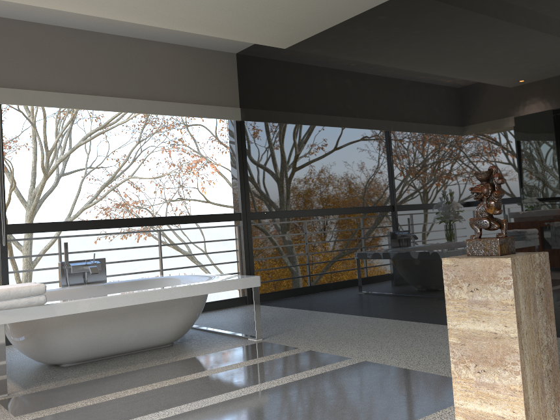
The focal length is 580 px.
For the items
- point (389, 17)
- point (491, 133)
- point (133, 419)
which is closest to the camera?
point (133, 419)

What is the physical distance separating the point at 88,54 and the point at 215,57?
150 cm

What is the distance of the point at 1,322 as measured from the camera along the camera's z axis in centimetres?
349

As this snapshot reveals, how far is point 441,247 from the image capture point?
4627mm

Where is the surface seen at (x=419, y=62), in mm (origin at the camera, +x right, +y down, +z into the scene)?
(1154, -1227, 4729)

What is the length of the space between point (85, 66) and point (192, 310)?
9.37 feet

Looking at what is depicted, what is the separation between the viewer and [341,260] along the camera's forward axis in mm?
5577

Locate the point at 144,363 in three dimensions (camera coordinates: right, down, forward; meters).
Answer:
(-0.95, 1.07, 4.10)

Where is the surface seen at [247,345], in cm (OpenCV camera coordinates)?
(-25, 103, 444)

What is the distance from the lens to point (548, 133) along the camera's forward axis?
3.88 metres

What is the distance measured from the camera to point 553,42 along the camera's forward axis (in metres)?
3.82

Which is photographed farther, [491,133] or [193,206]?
[193,206]

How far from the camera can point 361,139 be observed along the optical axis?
5.30 meters

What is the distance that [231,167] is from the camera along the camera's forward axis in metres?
11.2

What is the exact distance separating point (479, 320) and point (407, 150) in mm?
2714

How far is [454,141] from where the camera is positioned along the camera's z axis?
449 centimetres

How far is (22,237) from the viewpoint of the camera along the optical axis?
22.2ft

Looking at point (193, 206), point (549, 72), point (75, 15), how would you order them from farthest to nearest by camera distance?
point (193, 206), point (75, 15), point (549, 72)

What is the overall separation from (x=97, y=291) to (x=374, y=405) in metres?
3.00

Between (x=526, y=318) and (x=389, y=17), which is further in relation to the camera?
(x=389, y=17)

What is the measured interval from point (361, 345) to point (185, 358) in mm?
1251

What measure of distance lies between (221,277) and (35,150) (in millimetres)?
15732

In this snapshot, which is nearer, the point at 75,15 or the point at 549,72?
the point at 549,72
